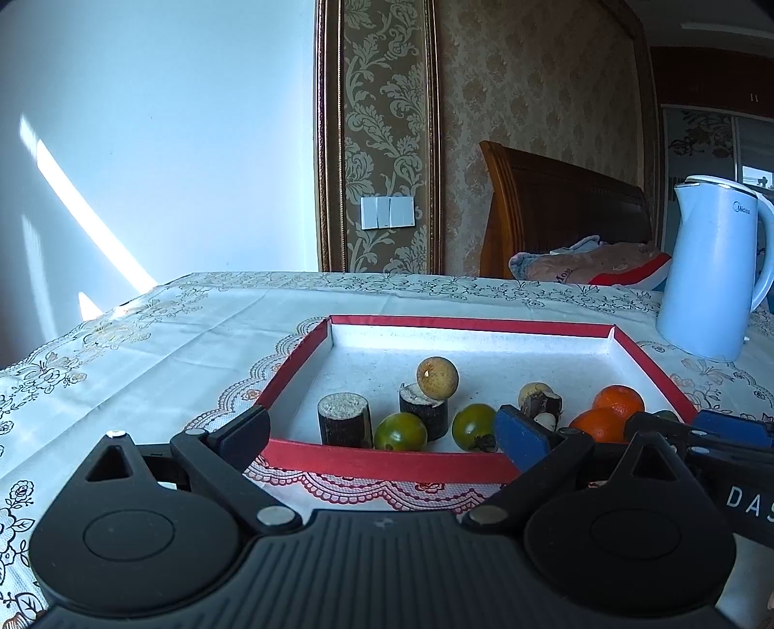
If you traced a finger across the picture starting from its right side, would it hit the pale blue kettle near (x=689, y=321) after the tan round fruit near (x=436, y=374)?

No

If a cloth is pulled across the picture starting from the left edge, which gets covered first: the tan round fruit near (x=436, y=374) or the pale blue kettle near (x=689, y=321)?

The tan round fruit

